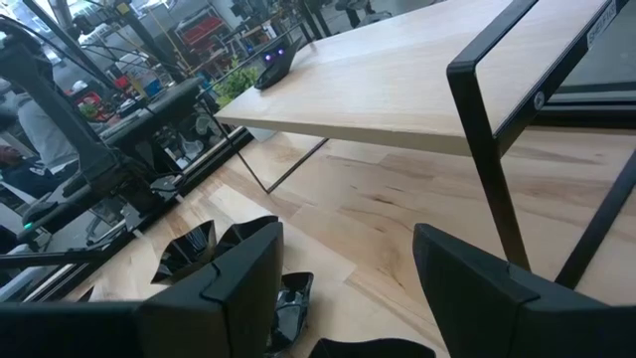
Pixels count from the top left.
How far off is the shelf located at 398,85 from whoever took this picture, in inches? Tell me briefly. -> Close to 8.3 inches.
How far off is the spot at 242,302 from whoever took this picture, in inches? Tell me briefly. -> 2.7 inches or so.
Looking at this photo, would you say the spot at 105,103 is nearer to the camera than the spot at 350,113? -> No.
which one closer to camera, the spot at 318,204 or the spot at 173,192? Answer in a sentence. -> The spot at 318,204 is nearer.
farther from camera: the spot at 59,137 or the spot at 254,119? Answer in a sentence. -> I think the spot at 59,137.
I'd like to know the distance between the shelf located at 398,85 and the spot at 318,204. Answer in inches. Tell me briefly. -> 9.3 inches or so.
